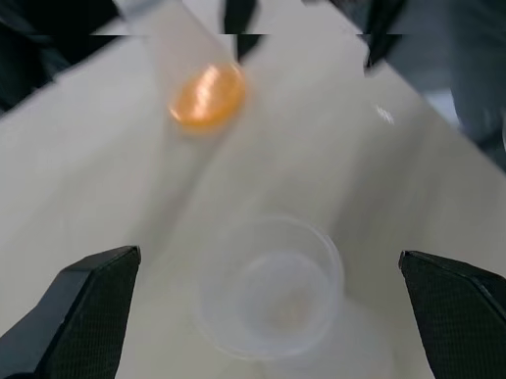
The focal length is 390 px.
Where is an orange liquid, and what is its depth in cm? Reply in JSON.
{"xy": [211, 97], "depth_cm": 46.6}
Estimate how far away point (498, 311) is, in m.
0.066
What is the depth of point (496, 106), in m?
0.940
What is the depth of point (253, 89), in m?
0.473
